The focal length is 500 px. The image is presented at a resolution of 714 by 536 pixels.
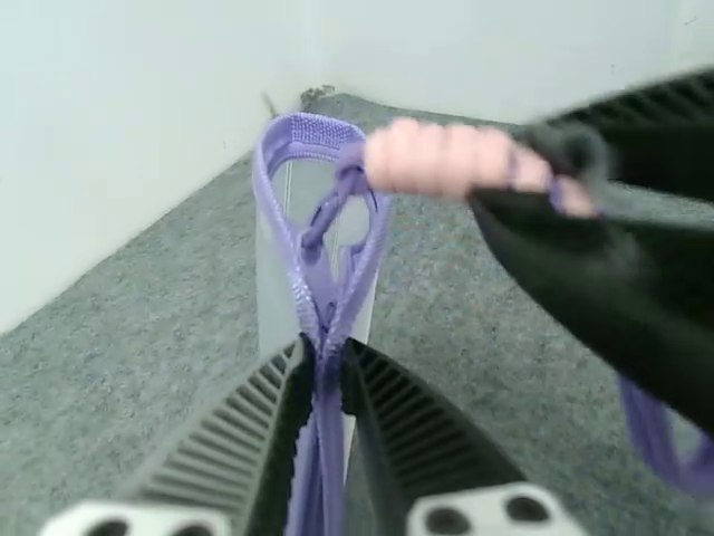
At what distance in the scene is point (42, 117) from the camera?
1.379ft

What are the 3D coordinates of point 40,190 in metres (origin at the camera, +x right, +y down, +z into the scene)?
(-0.271, -0.067, 0.436)

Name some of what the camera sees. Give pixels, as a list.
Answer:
- pouch (316,212)

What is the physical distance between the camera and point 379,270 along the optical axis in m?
0.435

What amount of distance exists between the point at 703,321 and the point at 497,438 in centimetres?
26.3

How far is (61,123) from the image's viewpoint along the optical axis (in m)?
0.435

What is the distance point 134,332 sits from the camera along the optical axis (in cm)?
41.8

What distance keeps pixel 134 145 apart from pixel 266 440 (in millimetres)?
481

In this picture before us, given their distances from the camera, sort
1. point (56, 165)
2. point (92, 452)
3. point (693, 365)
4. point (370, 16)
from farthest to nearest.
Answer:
point (370, 16) → point (56, 165) → point (92, 452) → point (693, 365)

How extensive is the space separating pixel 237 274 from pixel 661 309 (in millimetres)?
415

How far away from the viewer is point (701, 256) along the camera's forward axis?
0.241 ft

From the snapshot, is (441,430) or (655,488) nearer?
(441,430)

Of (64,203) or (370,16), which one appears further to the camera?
(370,16)

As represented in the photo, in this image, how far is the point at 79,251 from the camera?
1.574 feet

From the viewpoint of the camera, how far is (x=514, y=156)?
0.097 m

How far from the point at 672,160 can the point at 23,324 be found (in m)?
0.498

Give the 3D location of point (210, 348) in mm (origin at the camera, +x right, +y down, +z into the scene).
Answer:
(-113, 63, 393)

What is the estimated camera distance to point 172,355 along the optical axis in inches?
15.50
